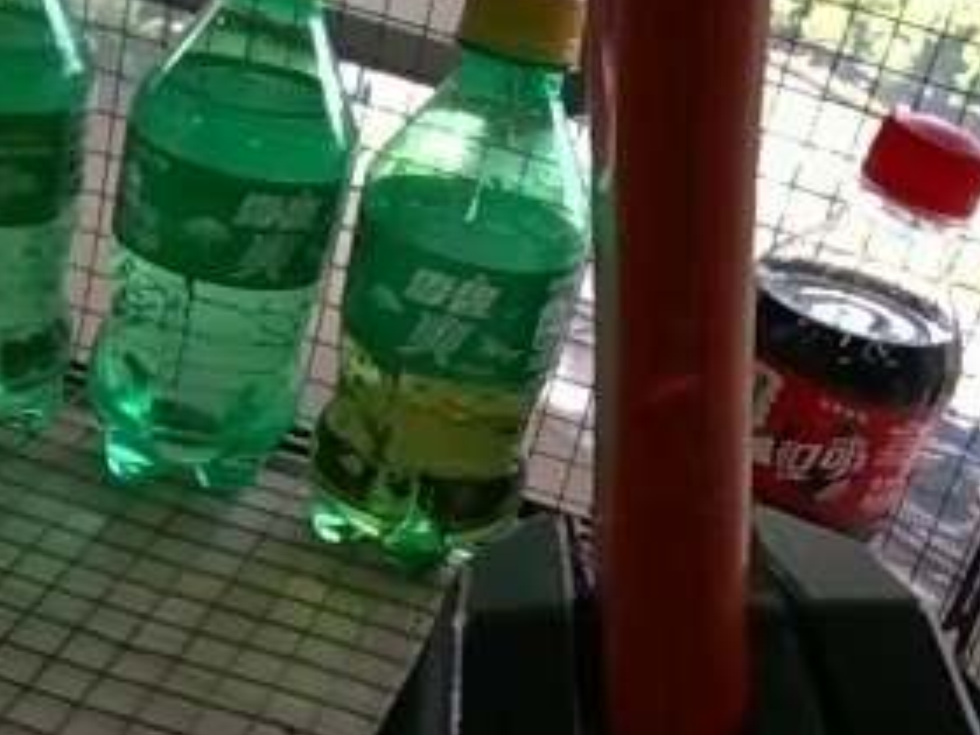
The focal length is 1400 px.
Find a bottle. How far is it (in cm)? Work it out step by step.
Location: (243, 131)
Opposite edges: (124, 177), (338, 213)
Size in the image = sqrt((338 - 124)^2 + (213 - 177)^2) = 217 px
Physical size: about 5.5 cm
Distance = focal length * physical size / size in the image = 1400 * 5.5 / 217 = 35.5 cm
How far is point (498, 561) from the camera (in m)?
0.079
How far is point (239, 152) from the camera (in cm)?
34.8
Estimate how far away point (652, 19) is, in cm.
6.2
